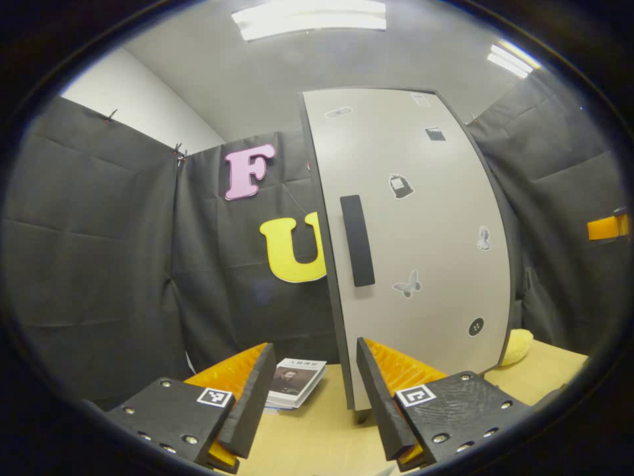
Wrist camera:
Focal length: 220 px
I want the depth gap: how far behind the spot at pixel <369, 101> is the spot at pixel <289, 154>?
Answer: 66.5 centimeters
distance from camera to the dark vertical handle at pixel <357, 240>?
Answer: 34.9 centimeters
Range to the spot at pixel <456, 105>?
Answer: 158.9 centimeters
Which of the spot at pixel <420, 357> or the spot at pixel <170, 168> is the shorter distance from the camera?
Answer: the spot at pixel <420, 357>
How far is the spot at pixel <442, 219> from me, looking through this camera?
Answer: 34.9 centimeters
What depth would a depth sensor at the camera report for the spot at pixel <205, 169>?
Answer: 106.8 centimeters
